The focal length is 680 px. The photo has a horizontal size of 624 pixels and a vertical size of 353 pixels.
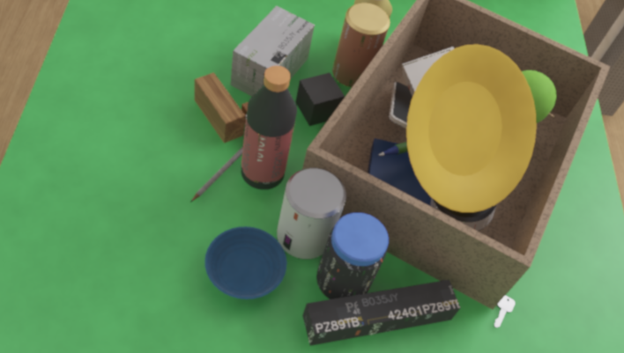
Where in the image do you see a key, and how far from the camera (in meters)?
(504, 309), 0.890 meters

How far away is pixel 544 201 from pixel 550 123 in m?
0.26

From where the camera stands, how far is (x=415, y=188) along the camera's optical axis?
0.95m

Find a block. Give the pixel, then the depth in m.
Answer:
(219, 107), 0.959 m

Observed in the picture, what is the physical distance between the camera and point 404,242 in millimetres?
882

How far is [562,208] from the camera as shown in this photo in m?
1.01

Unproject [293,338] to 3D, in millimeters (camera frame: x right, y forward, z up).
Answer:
(-22, 827, -197)

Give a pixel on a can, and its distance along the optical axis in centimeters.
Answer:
[309, 212], 80.5 centimeters

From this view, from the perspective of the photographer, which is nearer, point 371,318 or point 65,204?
point 371,318

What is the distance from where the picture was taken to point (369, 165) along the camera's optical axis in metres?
0.98

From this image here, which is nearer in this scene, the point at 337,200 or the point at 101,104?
the point at 337,200

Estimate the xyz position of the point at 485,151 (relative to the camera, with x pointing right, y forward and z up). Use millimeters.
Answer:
(228, 902, 32)

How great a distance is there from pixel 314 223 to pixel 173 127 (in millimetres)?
295

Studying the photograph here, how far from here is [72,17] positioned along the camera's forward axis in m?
1.08

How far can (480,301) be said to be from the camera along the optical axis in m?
0.89

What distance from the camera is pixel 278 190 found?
3.115 ft

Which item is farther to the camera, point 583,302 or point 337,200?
point 583,302

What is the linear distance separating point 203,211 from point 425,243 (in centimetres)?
29.5

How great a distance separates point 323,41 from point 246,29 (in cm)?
12.8

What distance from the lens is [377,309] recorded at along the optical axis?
824 mm

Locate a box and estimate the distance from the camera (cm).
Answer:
[271, 48], 100.2 cm
